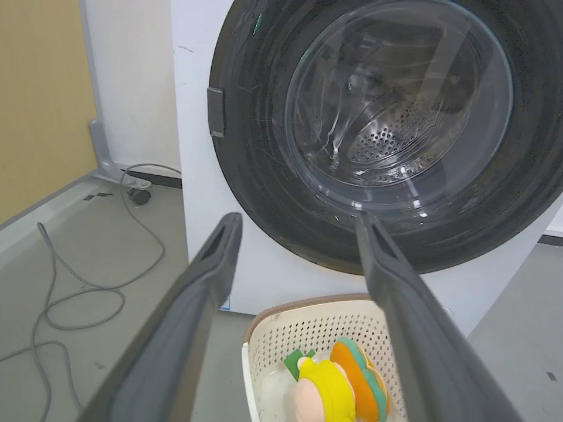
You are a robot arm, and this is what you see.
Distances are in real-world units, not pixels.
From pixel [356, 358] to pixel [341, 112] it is 16.6 in.
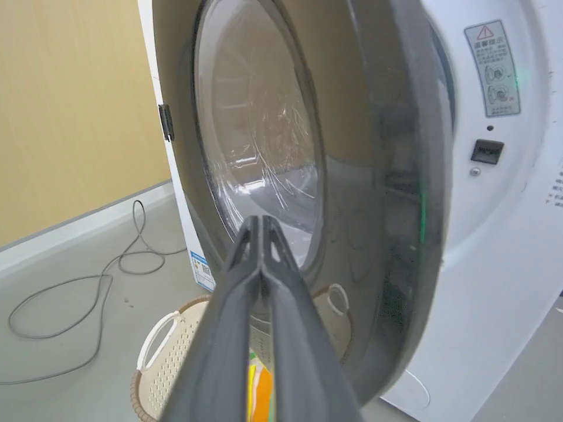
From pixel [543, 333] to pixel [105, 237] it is 50.2 in.
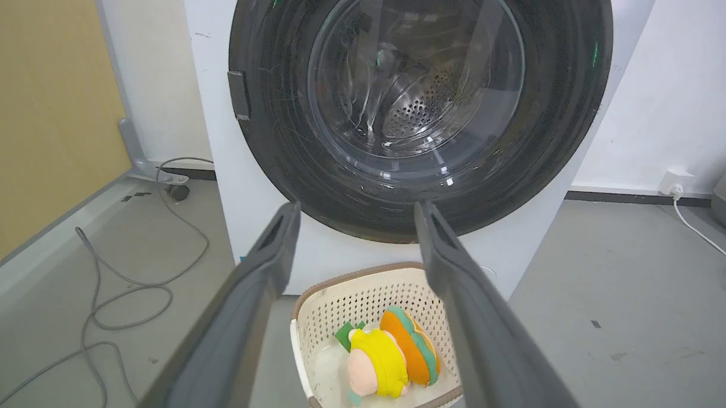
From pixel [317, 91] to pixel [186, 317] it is 21.6 in.
